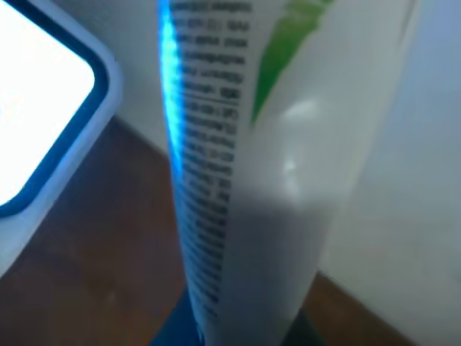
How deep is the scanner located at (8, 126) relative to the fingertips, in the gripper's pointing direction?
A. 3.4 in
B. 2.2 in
B
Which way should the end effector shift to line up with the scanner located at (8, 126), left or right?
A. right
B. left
B
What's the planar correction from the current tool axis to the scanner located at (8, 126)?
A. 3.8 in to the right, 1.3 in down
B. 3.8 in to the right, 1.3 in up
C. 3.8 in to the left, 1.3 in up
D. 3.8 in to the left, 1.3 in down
C
